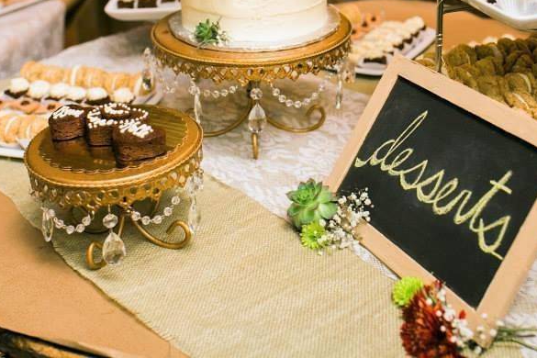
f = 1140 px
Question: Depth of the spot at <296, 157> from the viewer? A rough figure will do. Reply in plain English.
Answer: The z-distance from the camera to the spot at <296, 157> is 161 cm.

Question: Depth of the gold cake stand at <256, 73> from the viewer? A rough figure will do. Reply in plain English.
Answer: The z-distance from the camera to the gold cake stand at <256, 73> is 151 cm.

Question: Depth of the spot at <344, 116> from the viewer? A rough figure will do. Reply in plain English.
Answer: The z-distance from the camera to the spot at <344, 116> is 173 cm.

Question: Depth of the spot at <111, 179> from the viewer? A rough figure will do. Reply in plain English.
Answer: The z-distance from the camera to the spot at <111, 179> is 132 cm.

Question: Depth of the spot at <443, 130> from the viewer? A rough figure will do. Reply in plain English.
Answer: The z-distance from the camera to the spot at <443, 130> is 139 cm.

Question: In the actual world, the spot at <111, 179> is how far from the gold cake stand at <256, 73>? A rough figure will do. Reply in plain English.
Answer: Going straight from the spot at <111, 179> to the gold cake stand at <256, 73> covers 28 cm.

